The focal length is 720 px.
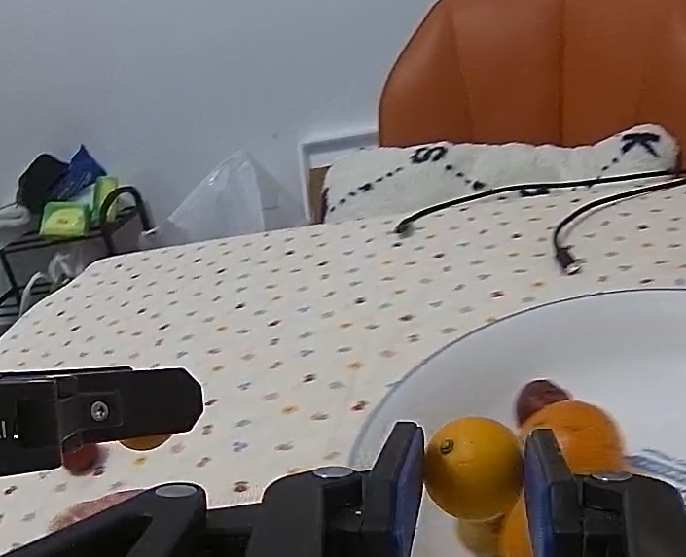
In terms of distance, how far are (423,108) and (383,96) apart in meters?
0.07

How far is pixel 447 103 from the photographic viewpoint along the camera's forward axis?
99.3 cm

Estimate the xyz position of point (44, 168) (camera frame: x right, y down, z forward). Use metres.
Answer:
(-0.880, -0.309, 1.981)

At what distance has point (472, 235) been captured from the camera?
0.53 metres

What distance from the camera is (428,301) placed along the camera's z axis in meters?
0.45

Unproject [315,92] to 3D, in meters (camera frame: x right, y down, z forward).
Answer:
(-0.079, -0.479, 1.852)

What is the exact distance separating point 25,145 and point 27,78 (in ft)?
0.70

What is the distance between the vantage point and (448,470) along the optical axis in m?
0.13

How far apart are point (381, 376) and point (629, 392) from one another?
0.13 metres

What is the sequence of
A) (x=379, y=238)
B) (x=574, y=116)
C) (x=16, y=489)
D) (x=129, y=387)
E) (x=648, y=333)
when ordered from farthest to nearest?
(x=574, y=116), (x=379, y=238), (x=16, y=489), (x=648, y=333), (x=129, y=387)

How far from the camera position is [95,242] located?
1981 mm

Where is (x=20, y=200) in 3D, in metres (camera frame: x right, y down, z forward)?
(-0.977, -0.224, 2.029)

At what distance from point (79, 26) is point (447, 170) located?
146.9 cm

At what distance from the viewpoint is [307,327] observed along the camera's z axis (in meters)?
0.45

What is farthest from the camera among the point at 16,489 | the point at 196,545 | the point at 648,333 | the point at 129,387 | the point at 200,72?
the point at 200,72

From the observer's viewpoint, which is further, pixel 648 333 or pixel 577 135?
pixel 577 135

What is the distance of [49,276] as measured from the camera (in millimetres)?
1976

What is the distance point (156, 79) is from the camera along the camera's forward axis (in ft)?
6.34

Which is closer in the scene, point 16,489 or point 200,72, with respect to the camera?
point 16,489

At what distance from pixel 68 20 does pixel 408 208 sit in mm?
1489

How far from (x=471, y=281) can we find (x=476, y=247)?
0.166 ft

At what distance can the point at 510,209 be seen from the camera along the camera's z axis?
561 mm

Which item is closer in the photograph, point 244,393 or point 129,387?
point 129,387
